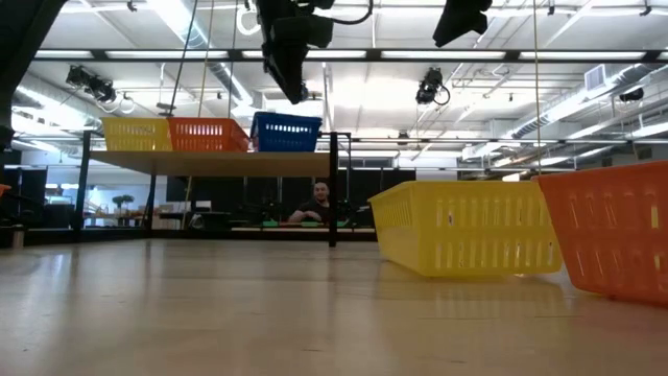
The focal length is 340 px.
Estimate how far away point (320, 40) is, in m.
0.554
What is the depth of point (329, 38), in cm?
53.6
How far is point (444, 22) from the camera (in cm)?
55.2
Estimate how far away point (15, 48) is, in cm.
39.5
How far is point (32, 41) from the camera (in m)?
0.418
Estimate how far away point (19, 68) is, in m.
0.414
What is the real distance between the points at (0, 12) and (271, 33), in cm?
30.7
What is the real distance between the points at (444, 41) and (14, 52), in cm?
59.9
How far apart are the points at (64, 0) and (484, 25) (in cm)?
63.9
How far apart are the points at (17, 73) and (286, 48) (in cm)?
33.3
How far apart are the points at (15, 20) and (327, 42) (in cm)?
39.8
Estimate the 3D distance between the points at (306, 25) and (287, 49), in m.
0.051
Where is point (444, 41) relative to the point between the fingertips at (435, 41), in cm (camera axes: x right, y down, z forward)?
1.6, -0.2, 0.5
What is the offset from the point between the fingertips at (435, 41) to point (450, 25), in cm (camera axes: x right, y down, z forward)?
1.4, -1.2, -3.1
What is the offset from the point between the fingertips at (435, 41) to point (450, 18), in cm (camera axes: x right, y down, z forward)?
1.3, -2.2, -3.3
